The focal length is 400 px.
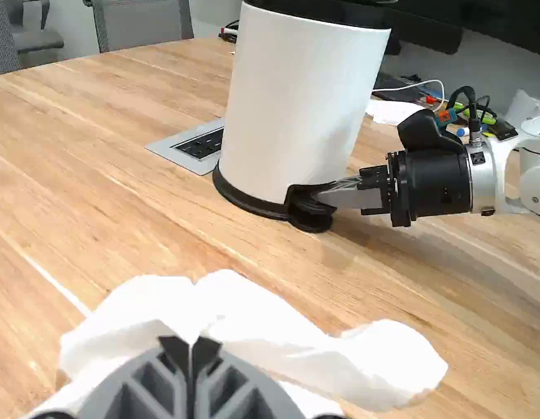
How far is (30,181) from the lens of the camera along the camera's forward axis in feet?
1.555

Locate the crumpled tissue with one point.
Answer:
(295,347)

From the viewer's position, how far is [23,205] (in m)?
0.432

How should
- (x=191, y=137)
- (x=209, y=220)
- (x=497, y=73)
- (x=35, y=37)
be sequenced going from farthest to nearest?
(x=35, y=37)
(x=497, y=73)
(x=191, y=137)
(x=209, y=220)

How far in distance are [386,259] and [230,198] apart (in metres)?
0.204

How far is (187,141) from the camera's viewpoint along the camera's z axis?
2.151 feet

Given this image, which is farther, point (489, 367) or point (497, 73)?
point (497, 73)

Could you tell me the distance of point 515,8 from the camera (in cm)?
98.1

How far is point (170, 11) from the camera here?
132.0cm

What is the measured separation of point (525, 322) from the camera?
448 millimetres

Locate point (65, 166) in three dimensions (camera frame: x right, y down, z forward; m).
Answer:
(-0.282, -0.066, 0.525)

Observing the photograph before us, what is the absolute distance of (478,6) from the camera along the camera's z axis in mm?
1028

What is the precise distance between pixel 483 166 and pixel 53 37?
232.0cm

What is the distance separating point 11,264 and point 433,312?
439 mm

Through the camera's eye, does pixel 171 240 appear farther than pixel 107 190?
No

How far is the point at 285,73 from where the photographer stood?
432mm

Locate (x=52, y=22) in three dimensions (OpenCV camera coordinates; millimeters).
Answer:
(-1238, -1122, 2131)

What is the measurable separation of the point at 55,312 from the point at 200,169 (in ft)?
1.041
